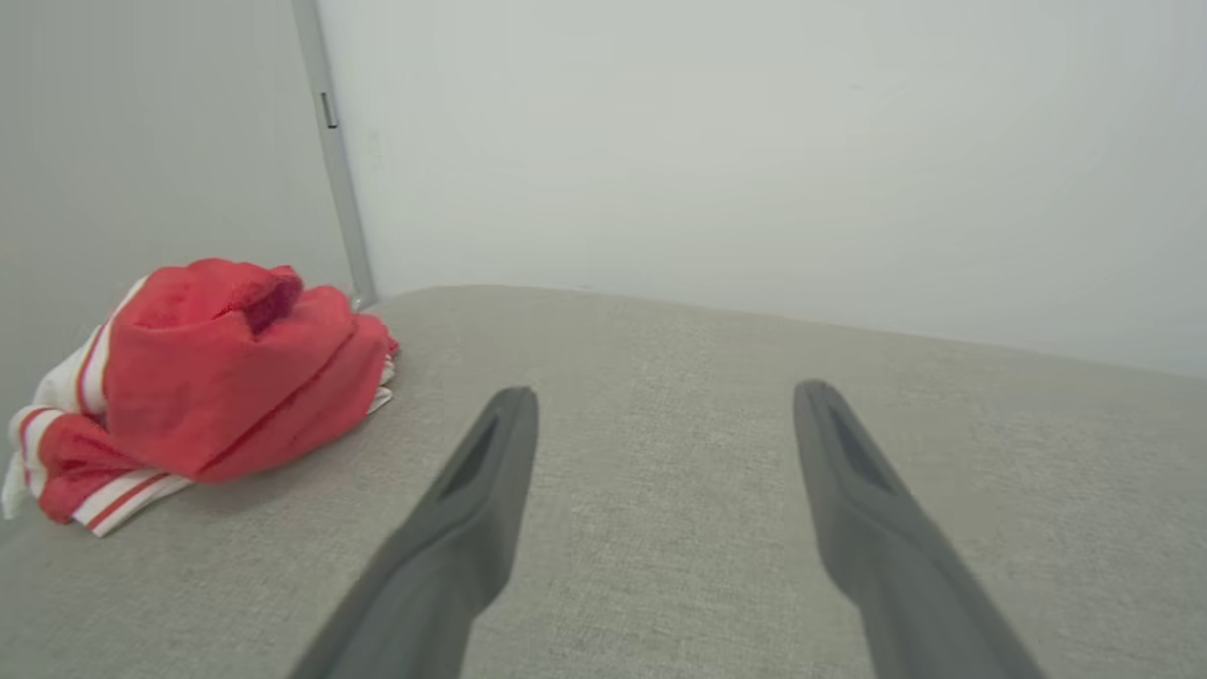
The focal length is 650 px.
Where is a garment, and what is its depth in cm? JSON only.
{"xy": [208, 386], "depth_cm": 25.4}
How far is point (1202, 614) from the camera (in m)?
0.26
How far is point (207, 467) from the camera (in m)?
0.27
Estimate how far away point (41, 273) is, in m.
0.45
